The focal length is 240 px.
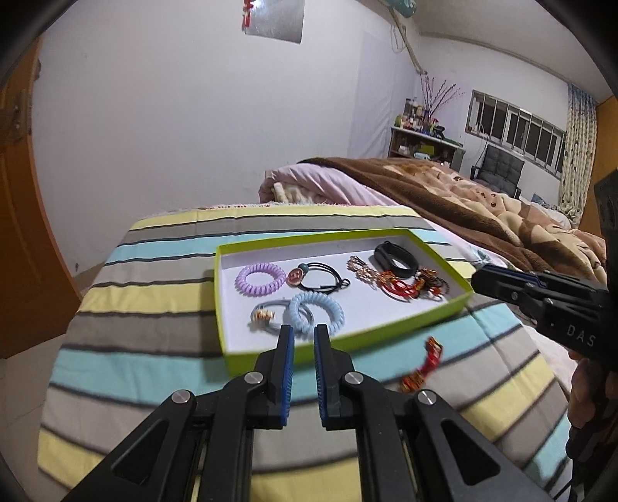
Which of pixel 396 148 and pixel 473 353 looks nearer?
pixel 473 353

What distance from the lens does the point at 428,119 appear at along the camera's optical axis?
198.4 cm

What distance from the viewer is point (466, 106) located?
64.77 inches

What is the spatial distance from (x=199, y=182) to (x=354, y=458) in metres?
1.323

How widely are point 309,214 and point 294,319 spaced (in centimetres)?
25.1

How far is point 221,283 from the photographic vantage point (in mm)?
252

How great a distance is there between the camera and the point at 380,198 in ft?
1.970

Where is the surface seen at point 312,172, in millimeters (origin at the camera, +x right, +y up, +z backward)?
(18, 291, -667)

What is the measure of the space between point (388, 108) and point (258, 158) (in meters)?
1.518

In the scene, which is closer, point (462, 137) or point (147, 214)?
point (147, 214)

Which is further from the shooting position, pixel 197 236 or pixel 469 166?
pixel 469 166

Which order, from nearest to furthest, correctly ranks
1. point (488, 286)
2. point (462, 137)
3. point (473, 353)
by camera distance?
point (488, 286) → point (473, 353) → point (462, 137)

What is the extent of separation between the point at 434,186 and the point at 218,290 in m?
0.962

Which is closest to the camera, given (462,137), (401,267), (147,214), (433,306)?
(433,306)

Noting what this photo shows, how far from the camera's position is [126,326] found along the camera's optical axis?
0.624ft

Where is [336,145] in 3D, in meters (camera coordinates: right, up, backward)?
(0.236, 0.978, -1.674)

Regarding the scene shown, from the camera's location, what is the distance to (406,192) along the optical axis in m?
0.660

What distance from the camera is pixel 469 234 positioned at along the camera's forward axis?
0.570m

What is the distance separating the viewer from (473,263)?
0.447 metres

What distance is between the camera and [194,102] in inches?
33.61

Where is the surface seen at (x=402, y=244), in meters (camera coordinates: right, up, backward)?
(0.151, 0.040, -0.352)

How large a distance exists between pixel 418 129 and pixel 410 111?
257 mm

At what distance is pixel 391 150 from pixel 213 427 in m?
2.668
